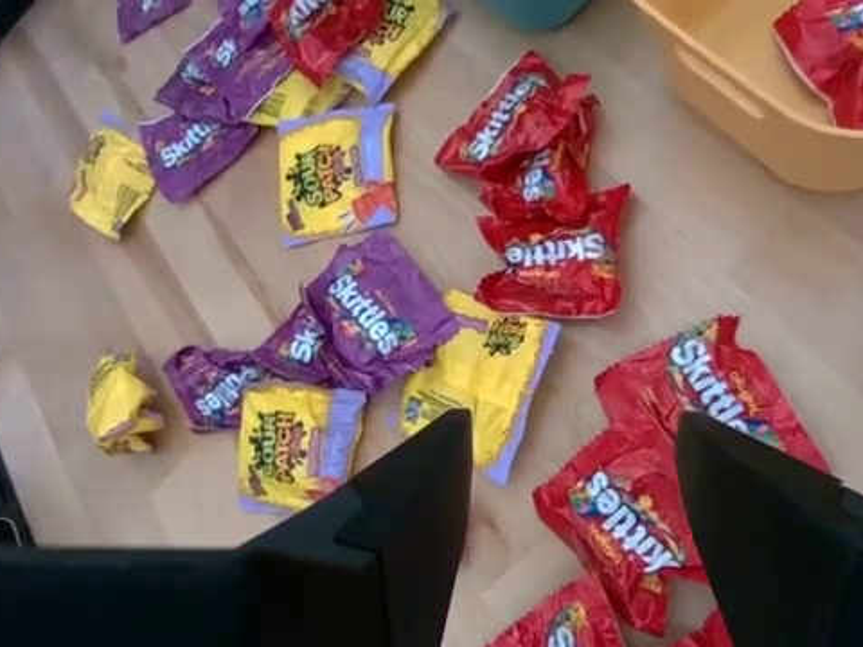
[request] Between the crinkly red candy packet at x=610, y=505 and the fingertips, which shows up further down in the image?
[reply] the crinkly red candy packet at x=610, y=505
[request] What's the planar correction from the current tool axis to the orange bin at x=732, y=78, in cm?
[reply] 6.5 cm to the right and 6.7 cm up
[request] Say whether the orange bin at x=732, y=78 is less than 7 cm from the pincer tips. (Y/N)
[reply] N
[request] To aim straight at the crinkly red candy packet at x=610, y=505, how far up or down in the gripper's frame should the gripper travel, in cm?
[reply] 10.3 cm down
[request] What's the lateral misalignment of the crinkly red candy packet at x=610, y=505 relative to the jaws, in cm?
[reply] 2.9 cm to the right
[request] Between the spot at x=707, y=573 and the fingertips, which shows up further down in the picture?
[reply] the spot at x=707, y=573
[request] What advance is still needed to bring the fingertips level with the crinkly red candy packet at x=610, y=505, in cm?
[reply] 11.0 cm
